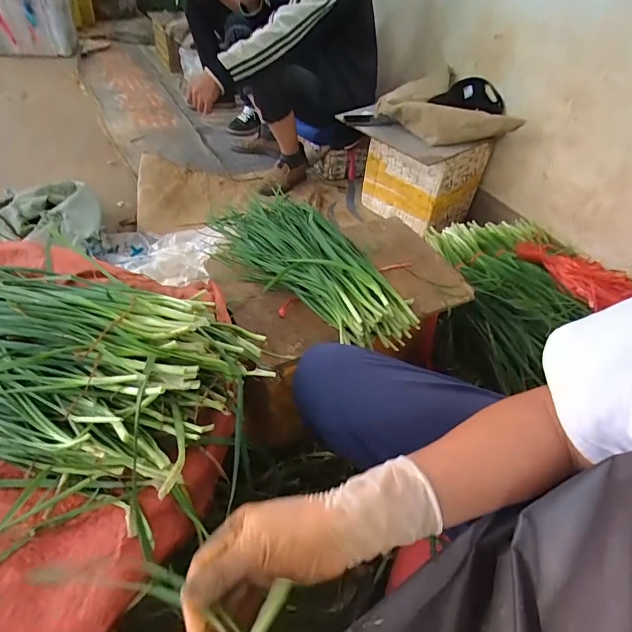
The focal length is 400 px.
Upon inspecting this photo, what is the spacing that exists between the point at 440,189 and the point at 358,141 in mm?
346

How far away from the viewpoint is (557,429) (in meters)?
0.346

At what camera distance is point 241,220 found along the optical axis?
89.2 centimetres

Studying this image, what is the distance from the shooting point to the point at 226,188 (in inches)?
63.51

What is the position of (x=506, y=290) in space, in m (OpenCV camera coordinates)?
(0.456, -0.062, 0.953)

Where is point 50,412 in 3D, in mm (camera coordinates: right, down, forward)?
(-281, 102, 422)

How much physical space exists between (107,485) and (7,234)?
1.141 m

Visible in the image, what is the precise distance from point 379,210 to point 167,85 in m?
1.512

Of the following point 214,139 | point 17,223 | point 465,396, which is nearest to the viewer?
point 465,396

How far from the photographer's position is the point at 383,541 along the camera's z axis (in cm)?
30.7

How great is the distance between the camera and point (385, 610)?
1.371ft

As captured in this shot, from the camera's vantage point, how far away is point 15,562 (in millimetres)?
378

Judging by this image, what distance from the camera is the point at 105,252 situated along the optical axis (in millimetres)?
1170

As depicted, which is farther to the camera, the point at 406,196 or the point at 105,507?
the point at 406,196

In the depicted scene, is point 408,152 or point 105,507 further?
point 408,152

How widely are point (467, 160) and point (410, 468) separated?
1.318 m

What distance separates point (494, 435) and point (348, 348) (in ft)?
0.761

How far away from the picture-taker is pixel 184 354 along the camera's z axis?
1.516 ft

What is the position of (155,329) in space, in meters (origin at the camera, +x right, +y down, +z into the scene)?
(-0.189, 0.016, 0.468)

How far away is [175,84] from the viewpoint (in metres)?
2.229

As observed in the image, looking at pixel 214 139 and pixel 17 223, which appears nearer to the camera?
pixel 17 223

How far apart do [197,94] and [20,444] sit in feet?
3.707

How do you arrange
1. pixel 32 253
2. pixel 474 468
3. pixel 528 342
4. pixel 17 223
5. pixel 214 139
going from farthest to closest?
pixel 214 139 → pixel 17 223 → pixel 528 342 → pixel 32 253 → pixel 474 468
